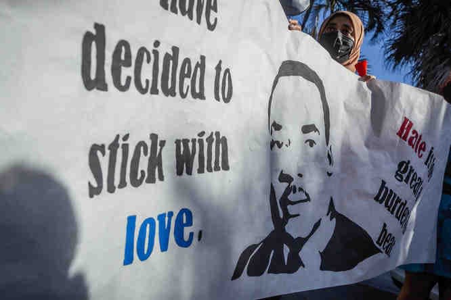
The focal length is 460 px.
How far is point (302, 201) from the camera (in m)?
1.42
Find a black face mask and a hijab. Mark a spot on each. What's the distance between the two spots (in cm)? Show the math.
Black face mask: pixel (337, 45), depth ≈ 192.5 cm
Hijab: pixel (355, 34), depth ≈ 198.2 cm
Difference across the image ≈ 10.7 cm
Depth difference = 198.2 - 192.5 = 5.7 cm
Straight-line distance = √(difference across the image² + depth difference²) = √(10.7² + 5.7²) = 12.1 cm
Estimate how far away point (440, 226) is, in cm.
184.1
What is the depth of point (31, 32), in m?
0.92
